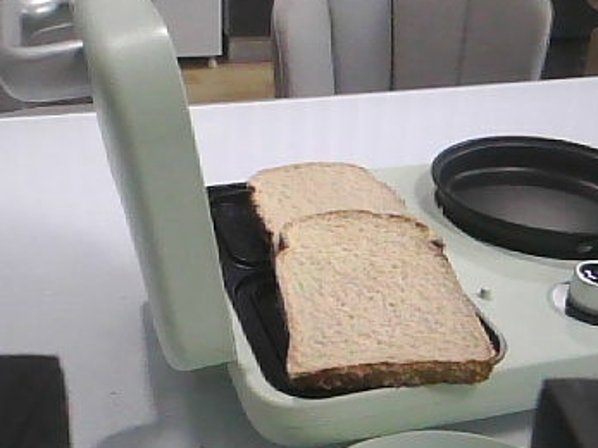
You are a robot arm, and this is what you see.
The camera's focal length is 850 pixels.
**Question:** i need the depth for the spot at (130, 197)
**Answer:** The spot at (130, 197) sits about 351 mm away.

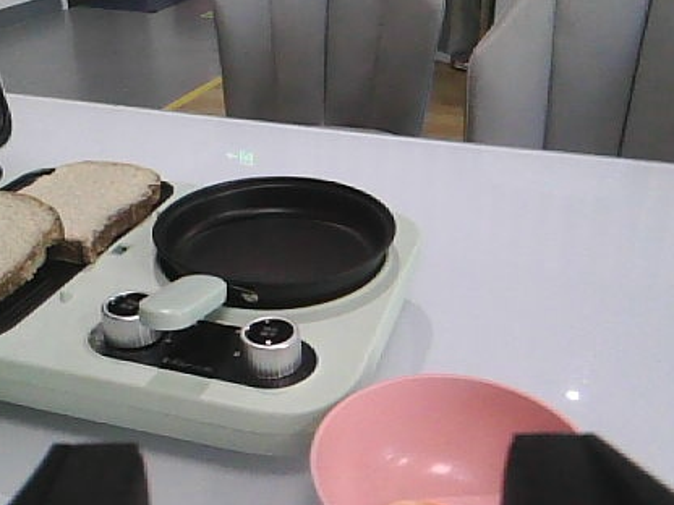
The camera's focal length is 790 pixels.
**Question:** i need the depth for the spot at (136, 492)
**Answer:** The spot at (136, 492) sits about 100 mm away.

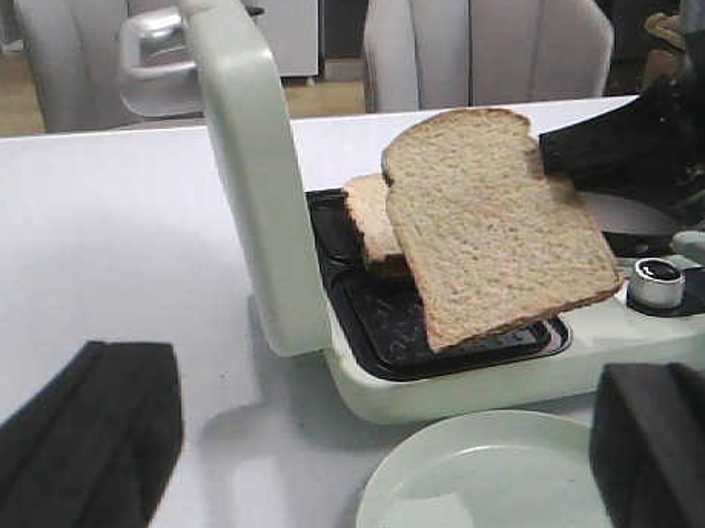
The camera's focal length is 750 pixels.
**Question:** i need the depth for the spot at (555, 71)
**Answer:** The spot at (555, 71) sits about 1401 mm away.

